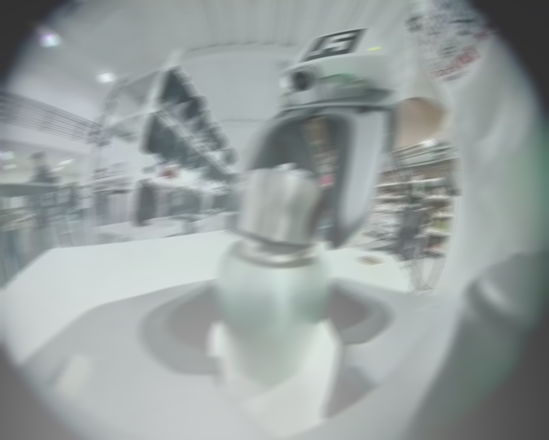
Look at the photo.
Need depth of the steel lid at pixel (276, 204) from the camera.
5.8 cm.
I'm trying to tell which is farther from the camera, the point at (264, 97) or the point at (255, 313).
The point at (264, 97).
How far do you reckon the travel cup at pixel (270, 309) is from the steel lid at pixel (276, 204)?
5.8 cm.
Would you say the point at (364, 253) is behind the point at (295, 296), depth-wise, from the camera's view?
Yes.
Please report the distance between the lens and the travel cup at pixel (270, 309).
6.3 cm.
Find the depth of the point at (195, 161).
108.2 cm.
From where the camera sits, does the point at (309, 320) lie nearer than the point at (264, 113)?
Yes.
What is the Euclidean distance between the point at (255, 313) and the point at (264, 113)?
352.6 cm.
